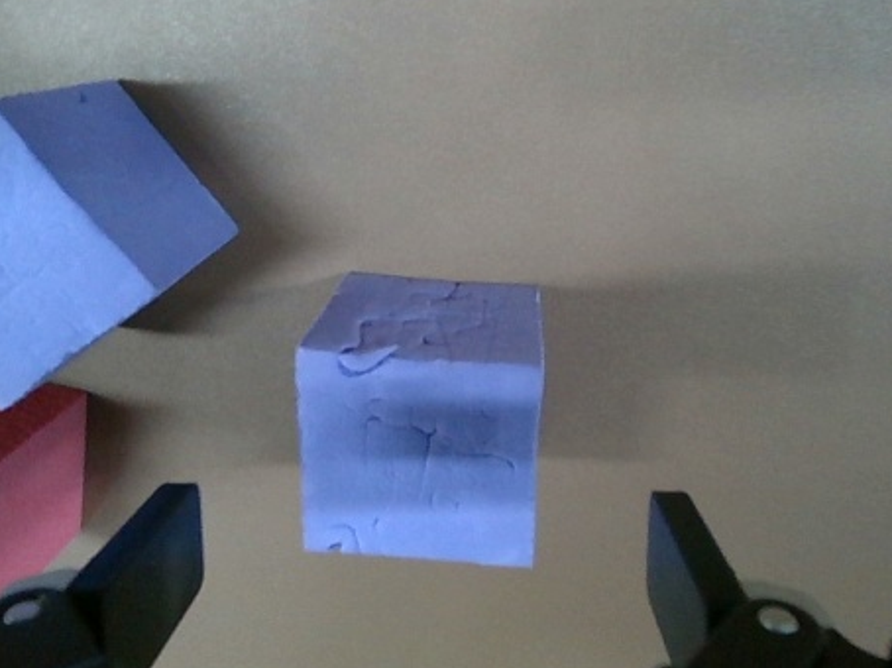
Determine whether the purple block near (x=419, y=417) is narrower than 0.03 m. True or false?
False
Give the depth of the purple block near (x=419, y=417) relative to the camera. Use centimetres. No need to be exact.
19
